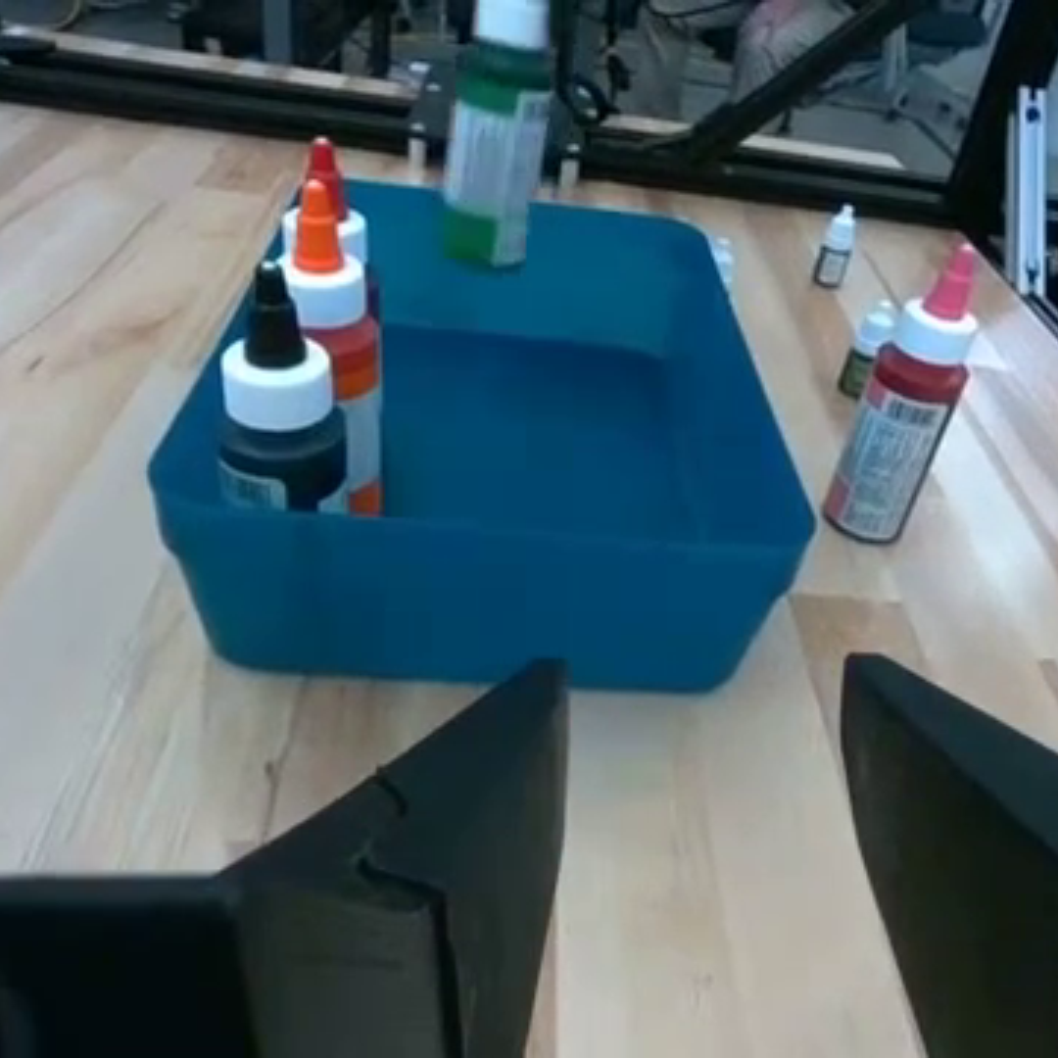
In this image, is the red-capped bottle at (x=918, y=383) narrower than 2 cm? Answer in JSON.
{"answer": false}
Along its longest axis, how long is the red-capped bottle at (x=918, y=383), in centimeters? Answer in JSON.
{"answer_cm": 11.8}
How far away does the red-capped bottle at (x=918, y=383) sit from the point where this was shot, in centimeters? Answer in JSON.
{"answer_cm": 35.1}
